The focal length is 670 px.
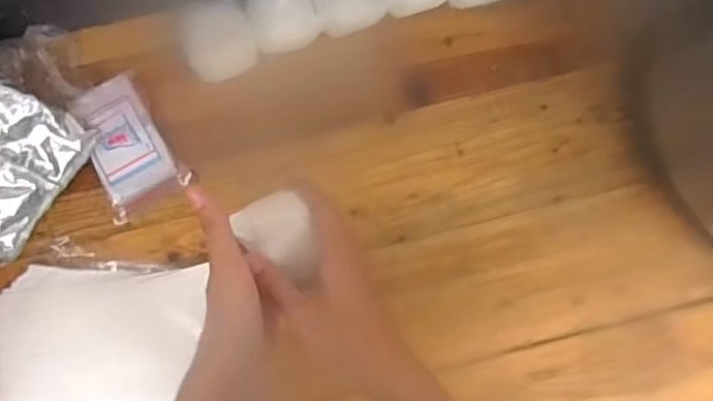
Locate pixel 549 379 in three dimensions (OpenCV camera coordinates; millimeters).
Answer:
(192, 176, 723)

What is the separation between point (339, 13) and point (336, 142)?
0.14 meters

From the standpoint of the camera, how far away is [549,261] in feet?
2.43

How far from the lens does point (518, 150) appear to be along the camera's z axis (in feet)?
2.45

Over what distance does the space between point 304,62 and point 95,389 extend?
40.2cm

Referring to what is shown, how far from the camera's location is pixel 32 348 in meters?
0.67

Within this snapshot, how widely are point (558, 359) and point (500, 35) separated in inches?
13.93

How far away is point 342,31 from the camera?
74.9 centimetres

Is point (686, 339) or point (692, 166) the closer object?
point (692, 166)

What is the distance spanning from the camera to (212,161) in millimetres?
738

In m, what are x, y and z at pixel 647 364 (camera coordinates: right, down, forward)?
(0.293, 0.160, 0.731)

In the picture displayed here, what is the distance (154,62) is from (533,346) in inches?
20.16

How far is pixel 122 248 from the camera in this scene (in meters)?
0.71

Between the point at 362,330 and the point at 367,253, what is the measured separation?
0.25 m

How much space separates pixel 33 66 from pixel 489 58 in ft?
1.62

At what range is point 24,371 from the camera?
0.67 metres

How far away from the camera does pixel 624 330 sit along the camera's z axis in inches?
28.93

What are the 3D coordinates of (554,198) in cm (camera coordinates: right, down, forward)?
(21.3, -0.6, 75.1)

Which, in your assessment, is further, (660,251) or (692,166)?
(660,251)

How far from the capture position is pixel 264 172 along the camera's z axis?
73.4 centimetres

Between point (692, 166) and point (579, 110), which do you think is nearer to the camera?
point (692, 166)
